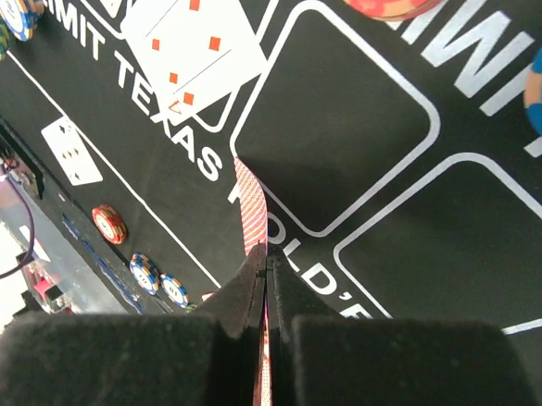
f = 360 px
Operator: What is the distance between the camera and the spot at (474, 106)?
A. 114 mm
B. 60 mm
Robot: A. 114 mm
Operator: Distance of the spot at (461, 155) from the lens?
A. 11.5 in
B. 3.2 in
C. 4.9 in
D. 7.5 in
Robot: C. 4.9 in
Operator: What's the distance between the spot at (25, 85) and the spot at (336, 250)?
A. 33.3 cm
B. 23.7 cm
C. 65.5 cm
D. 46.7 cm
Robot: A. 33.3 cm
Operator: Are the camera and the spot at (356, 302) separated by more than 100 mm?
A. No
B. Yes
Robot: B. Yes
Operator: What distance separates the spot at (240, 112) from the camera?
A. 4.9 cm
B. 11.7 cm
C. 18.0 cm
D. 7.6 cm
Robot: C. 18.0 cm
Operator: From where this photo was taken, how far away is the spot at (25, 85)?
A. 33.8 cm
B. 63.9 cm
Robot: A. 33.8 cm
